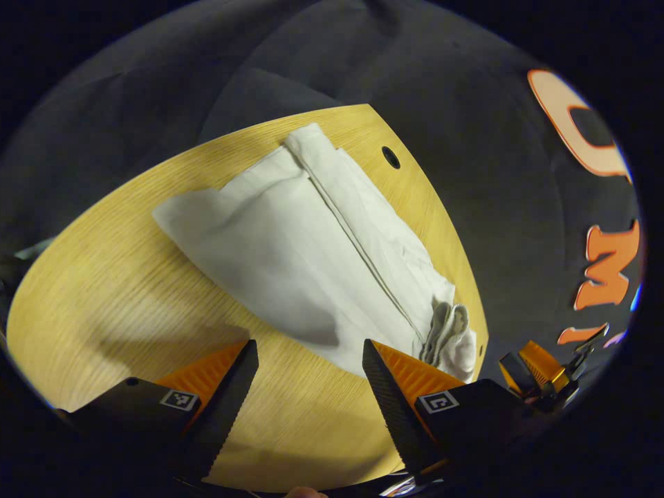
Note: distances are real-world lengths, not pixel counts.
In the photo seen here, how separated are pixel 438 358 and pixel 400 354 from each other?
210 mm

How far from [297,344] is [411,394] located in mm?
101

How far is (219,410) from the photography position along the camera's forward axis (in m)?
0.058

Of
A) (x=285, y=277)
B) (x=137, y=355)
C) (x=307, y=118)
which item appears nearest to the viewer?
(x=137, y=355)

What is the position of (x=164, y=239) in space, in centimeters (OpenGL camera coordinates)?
(-10.1, 0.7, -10.7)

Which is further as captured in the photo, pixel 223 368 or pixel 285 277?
pixel 285 277

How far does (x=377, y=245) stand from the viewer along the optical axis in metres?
0.221

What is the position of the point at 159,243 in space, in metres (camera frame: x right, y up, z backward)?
(-0.103, 0.005, -0.104)

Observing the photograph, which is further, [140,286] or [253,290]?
[253,290]

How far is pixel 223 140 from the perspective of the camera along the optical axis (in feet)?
0.472

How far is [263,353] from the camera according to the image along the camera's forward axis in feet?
0.439

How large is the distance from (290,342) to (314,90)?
0.598m

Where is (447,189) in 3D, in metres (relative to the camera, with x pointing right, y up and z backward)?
(0.289, 0.166, -0.476)

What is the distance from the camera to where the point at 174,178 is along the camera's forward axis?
11.5cm

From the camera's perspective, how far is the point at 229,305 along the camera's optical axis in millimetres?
128

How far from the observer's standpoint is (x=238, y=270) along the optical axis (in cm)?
13.2

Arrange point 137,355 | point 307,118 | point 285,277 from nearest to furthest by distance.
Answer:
point 137,355 → point 285,277 → point 307,118

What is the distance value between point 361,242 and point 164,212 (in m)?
0.166

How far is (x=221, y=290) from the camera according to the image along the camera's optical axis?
0.126 metres

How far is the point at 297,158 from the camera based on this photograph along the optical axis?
0.593 feet

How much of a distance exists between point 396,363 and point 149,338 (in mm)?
146

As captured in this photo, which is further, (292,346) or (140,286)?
(292,346)
